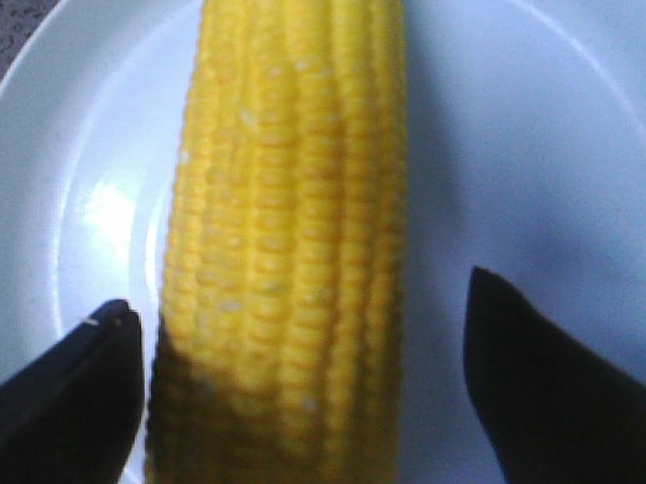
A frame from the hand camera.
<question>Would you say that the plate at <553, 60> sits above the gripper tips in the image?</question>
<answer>Yes.</answer>
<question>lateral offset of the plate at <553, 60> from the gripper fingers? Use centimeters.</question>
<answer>6 cm to the right, roughly.</answer>
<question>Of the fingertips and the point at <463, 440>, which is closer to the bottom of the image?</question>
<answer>The point at <463, 440> is nearer the bottom of the image than the fingertips.</answer>
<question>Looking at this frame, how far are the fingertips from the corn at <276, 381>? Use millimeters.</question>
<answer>About 15 mm from the corn at <276, 381>.</answer>
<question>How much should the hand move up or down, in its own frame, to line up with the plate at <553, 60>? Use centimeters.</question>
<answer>Move the gripper 4 cm up.</answer>
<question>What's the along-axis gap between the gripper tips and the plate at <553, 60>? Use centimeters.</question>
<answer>About 5 cm, forward only.</answer>
